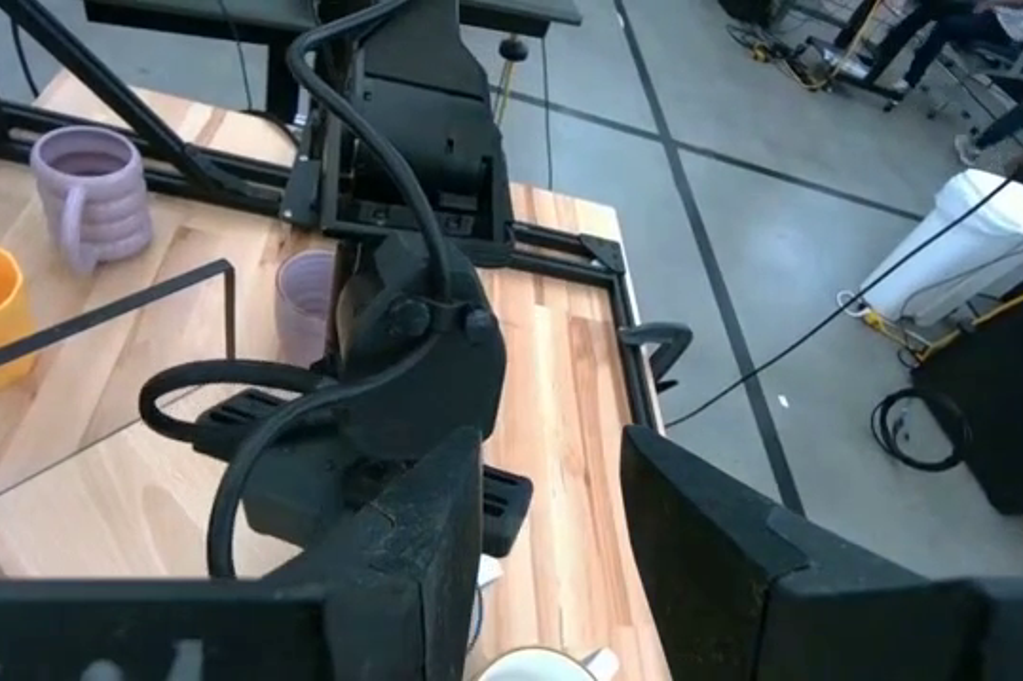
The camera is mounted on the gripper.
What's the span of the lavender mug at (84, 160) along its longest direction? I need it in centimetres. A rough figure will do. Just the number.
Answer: 12
